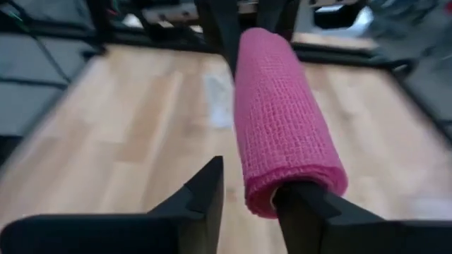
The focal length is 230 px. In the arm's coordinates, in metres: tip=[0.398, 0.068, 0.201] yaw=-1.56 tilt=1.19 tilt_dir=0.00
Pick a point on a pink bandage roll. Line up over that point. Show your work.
Pink bandage roll: at (286, 147)
Going straight down, the gripper lands at: (248, 166)
Error right in the picture ≈ 0.009 m
Error up in the picture ≈ -0.015 m (measured parallel to the ground, though from here the point appears above the landing spot)
Picture right, in the arm's axes = (cos(yaw), sin(yaw)) = (cos(-1.56), sin(-1.56)) = (0.011, -1.000)
Picture up, in the arm's axes = (-sin(yaw), cos(yaw)) = (1.000, 0.011)
Move = error right × picture right + error up × picture up = 0.009 × (0.011, -1.000) + (-0.015) × (1.000, 0.011) = (-0.015, -0.009) m
Target = tip + move = (0.398, 0.068) + (-0.015, -0.009) = (0.383, 0.059) m
Distance to move = √((-0.015)² + (-0.009)²) = 0.017 m
Lined up to begin with (within 0.02 m)? 0.017 < 0.02, so yes
